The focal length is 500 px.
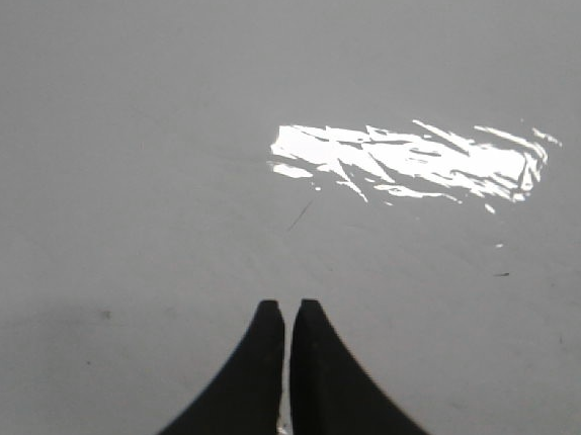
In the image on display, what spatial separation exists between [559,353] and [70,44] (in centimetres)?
25.4

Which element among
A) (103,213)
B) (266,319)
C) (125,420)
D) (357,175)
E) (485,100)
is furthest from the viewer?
(485,100)

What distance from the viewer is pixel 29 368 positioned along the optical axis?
0.605 feet

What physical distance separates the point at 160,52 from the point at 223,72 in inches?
1.22

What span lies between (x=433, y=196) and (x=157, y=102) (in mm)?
133

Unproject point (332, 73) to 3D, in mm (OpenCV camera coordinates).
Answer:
(21, -71, 244)

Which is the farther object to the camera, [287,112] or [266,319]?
[287,112]

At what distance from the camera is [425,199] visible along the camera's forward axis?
228 millimetres

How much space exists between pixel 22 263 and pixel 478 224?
192 millimetres

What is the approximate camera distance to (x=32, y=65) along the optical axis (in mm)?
223

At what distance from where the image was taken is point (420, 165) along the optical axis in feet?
0.767

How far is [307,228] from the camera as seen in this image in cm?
21.7

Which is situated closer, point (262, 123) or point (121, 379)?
point (121, 379)

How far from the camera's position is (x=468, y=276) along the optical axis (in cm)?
21.9

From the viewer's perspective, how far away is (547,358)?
0.694 feet

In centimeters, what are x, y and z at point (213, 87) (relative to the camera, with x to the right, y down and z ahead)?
(-3.6, -6.1, 23.2)

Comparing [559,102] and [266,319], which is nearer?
[266,319]

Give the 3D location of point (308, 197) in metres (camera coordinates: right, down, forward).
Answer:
(0.008, -0.009, 0.221)

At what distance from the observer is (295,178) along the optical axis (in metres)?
0.223

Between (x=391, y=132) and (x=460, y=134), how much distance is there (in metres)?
0.034

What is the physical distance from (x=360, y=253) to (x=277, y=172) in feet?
0.168

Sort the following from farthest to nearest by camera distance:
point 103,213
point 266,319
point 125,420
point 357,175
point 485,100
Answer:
point 485,100, point 357,175, point 103,213, point 125,420, point 266,319

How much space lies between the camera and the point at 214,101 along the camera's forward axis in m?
0.230
